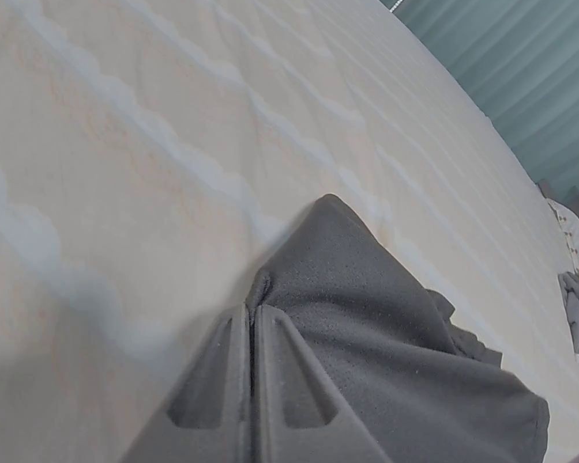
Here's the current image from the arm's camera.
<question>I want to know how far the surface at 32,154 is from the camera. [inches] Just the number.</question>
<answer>3.4</answer>
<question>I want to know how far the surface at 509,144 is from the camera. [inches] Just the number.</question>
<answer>55.7</answer>
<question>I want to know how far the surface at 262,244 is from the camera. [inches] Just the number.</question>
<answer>5.6</answer>
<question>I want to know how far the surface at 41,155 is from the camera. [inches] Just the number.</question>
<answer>3.5</answer>
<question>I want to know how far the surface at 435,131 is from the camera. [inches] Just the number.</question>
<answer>16.1</answer>
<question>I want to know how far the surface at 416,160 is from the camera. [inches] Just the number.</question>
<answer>12.1</answer>
